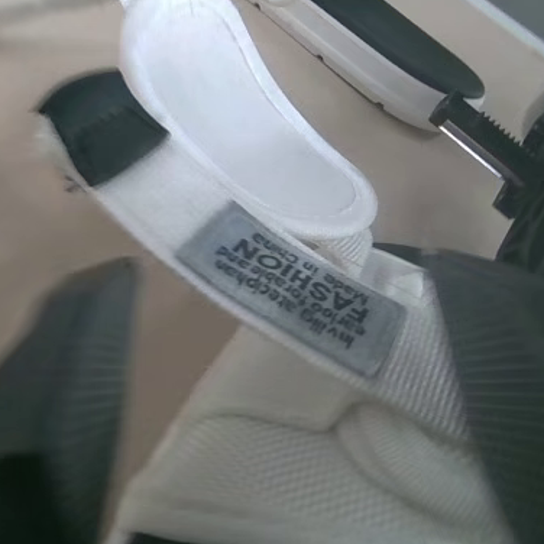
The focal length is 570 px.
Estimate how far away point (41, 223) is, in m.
0.153
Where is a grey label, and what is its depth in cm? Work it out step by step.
Position in the image: (292, 290)
Endpoints: (197, 230), (389, 349)
Span in pixels = sqrt((389 - 197)**2 + (349 - 230)**2) = 226 px
True span ~ 3.6 cm
Distance from the camera = focal length * true span / span in pixels = 570 * 3.6 / 226 = 9.1 cm
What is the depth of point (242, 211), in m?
0.095
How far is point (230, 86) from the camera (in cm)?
15.8
